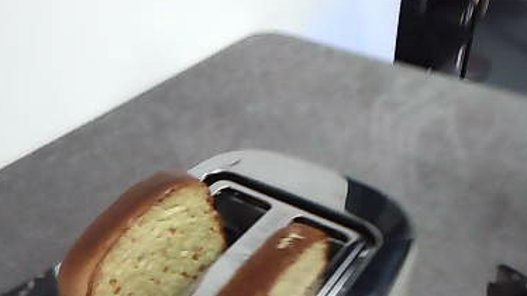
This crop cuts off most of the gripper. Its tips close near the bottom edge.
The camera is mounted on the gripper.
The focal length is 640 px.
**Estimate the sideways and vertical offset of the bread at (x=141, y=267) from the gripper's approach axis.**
Go 2.7 inches left and 3.7 inches down.

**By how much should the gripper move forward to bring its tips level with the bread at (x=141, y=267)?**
Around 6.7 inches to go.

